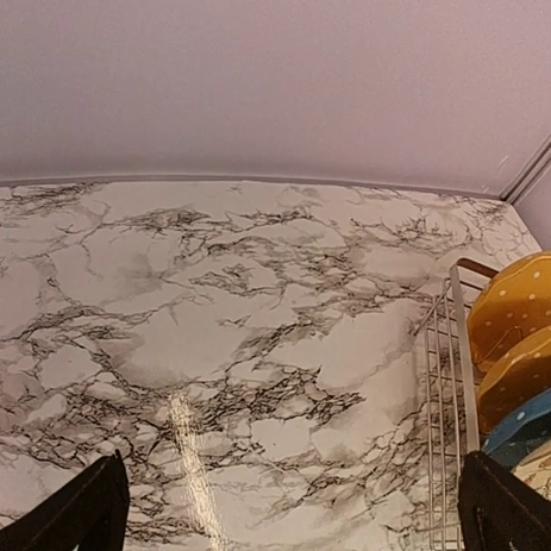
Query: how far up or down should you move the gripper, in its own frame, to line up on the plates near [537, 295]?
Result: Down by 10.0 cm.
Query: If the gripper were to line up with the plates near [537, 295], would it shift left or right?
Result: Right.
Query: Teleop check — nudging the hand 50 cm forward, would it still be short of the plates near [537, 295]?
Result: No.
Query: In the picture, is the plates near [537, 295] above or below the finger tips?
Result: Above.
